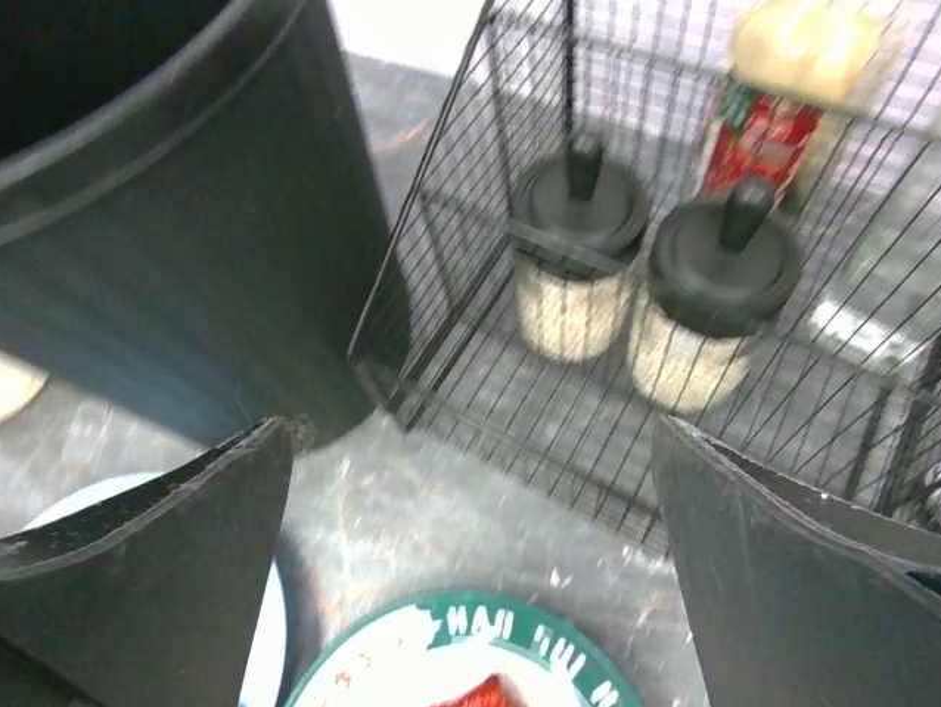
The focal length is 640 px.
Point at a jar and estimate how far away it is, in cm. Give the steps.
Location: (724, 257)
Edge pixels: (649, 257), (766, 322)
Apparent size = √((766 - 649)² + (322 - 257)²) = 134 px
Real size ≈ 5.5 cm
Depth = focal length × real size / apparent size = 640 × 5.5 / 134 = 26.3 cm
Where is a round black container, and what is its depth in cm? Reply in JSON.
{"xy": [121, 210], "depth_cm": 18.2}
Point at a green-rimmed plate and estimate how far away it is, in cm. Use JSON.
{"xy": [425, 648], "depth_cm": 33.6}
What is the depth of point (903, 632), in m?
0.062
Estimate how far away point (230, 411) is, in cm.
32.5
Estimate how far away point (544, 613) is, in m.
0.327
